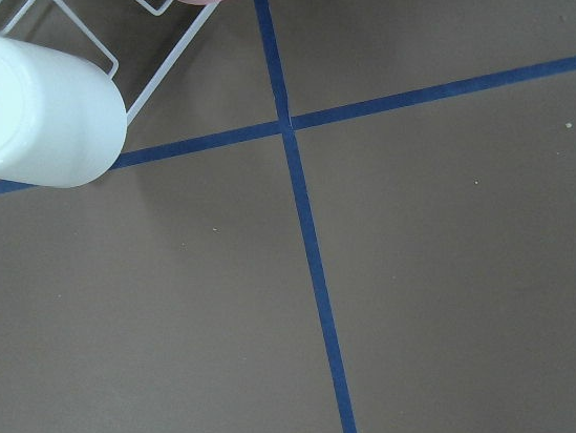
The depth of the spot at pixel (362, 294) is 363mm.
The picture puts the spot at pixel (367, 236) at a depth of 359mm.
The camera is separated from the spot at pixel (337, 397) by 369mm.
